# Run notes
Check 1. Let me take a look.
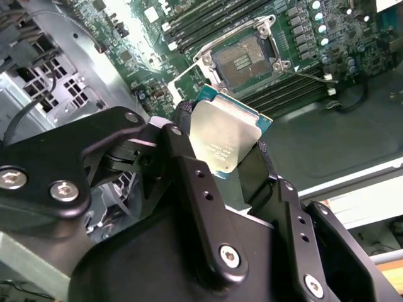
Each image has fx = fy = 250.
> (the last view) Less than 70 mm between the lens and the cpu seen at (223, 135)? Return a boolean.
False
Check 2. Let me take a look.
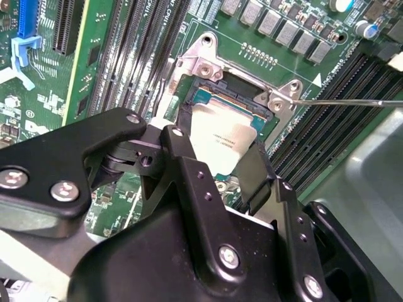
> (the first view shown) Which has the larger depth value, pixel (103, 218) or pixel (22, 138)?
pixel (103, 218)
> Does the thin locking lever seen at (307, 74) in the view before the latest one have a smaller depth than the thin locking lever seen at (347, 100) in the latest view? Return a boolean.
False
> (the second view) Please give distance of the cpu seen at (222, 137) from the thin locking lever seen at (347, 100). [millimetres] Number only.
67
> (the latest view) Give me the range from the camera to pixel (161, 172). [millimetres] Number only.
112
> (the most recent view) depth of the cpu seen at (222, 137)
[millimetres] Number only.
149
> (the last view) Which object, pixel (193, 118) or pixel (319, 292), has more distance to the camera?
pixel (193, 118)
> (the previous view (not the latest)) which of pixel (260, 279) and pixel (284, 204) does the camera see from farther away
pixel (284, 204)
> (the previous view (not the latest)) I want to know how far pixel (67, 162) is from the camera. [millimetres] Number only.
70
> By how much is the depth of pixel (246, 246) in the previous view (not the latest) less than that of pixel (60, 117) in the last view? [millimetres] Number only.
79
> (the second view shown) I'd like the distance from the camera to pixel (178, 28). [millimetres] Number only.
127
